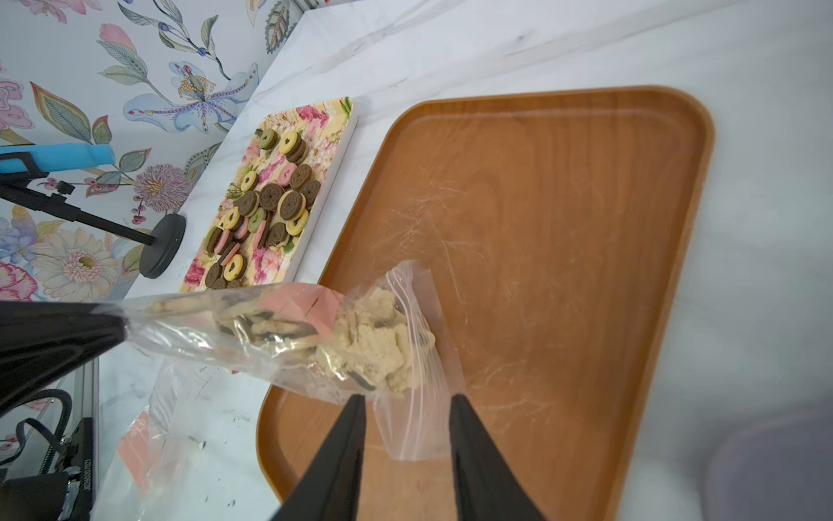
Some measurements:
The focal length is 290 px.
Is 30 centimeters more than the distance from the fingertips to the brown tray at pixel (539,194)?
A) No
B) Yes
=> B
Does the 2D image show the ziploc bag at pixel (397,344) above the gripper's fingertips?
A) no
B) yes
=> B
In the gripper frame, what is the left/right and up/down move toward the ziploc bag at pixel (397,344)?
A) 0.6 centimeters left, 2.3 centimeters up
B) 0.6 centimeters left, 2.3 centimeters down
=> B
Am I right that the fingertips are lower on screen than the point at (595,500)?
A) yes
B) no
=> B
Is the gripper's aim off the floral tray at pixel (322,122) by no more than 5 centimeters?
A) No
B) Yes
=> A
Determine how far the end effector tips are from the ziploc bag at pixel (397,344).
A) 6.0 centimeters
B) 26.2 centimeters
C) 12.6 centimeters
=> A
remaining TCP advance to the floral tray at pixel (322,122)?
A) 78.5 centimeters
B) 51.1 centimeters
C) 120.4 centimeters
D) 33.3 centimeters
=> D
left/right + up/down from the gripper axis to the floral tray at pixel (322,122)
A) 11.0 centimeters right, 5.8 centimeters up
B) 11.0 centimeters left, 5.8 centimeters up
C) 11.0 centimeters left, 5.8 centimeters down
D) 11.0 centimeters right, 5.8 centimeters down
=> B
